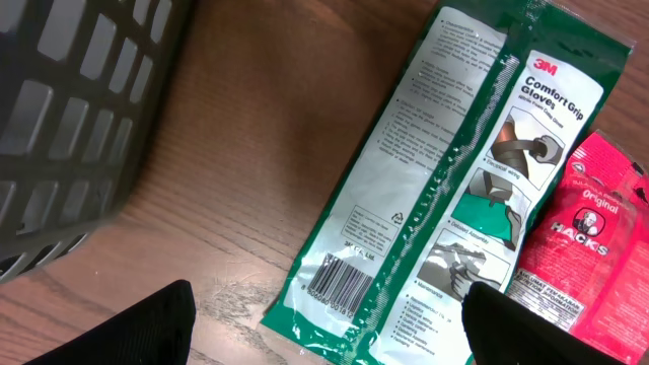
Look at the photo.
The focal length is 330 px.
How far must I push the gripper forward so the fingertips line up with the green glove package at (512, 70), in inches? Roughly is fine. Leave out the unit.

7

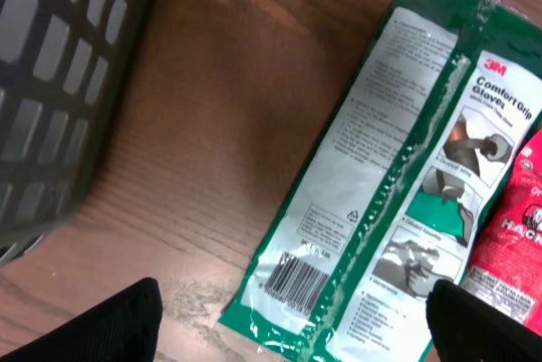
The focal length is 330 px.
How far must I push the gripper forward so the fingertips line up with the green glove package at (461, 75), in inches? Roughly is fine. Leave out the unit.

7

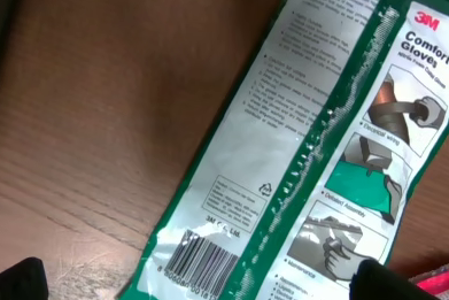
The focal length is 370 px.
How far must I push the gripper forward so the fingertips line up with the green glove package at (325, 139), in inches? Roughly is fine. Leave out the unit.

5

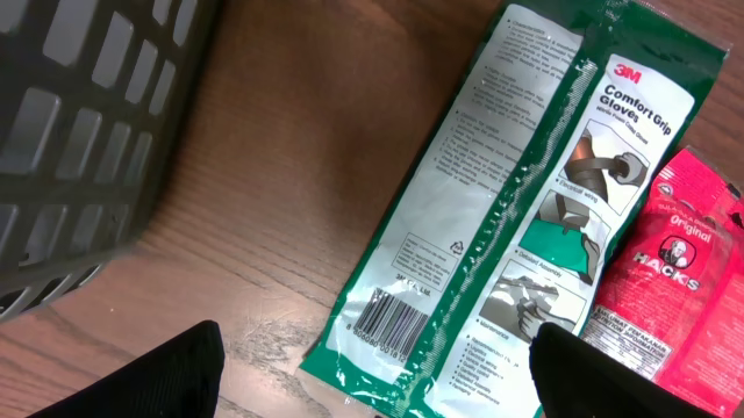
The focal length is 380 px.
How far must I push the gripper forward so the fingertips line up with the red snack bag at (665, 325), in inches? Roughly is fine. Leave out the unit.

4

